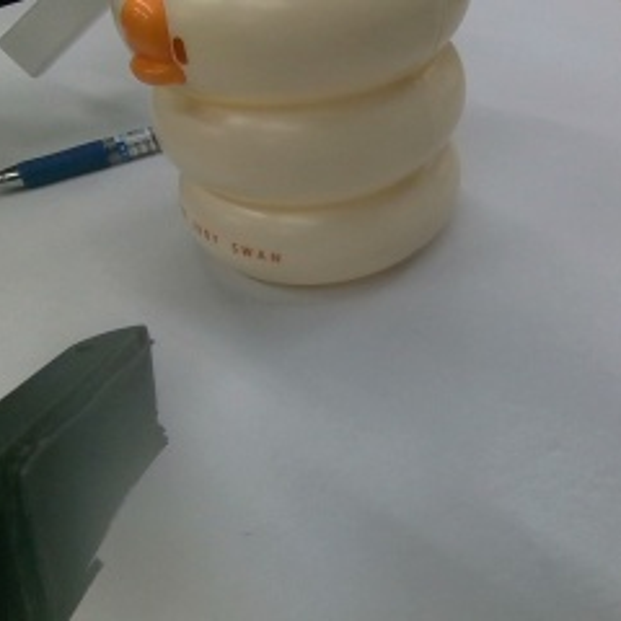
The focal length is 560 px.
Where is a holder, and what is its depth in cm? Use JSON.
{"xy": [316, 138], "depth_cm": 14.9}
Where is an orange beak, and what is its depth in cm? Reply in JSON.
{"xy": [151, 40], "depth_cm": 13.4}
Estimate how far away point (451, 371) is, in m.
0.164
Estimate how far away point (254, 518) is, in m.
0.137
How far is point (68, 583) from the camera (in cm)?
6.6
